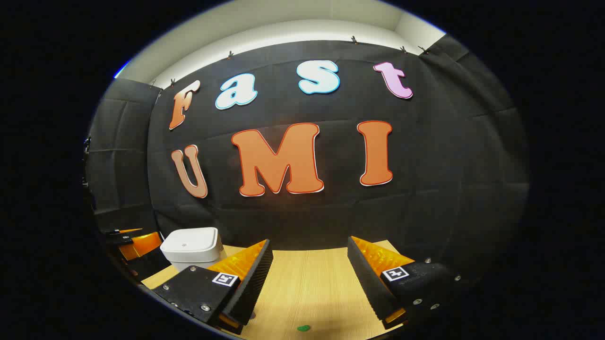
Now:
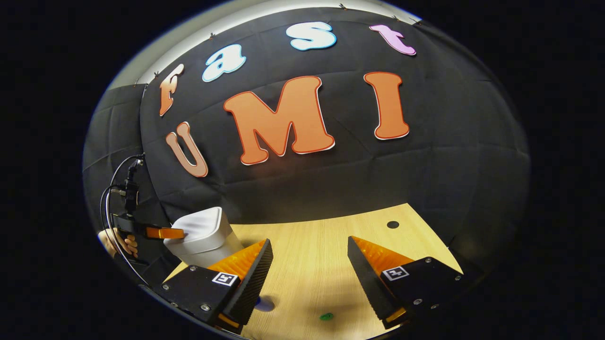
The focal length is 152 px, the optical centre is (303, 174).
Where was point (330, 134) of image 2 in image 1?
[321, 179]
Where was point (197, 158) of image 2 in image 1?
[199, 180]
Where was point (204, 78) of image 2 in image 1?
[217, 105]
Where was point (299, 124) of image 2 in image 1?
[295, 168]
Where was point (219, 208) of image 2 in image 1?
[215, 229]
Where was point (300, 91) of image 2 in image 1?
[300, 137]
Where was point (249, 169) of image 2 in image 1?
[246, 199]
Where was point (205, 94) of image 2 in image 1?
[216, 121]
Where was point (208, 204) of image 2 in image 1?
[200, 222]
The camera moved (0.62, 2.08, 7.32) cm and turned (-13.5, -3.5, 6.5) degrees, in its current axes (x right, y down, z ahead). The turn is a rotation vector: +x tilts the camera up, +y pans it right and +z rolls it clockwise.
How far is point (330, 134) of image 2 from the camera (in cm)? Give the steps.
Match in image 1: (321, 179)
Lens distortion: too large to triangulate
Depth by eye ~ 46.8 cm
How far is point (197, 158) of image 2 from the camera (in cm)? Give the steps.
Match in image 1: (199, 180)
Lens distortion: too large to triangulate
Depth by eye ~ 47.3 cm
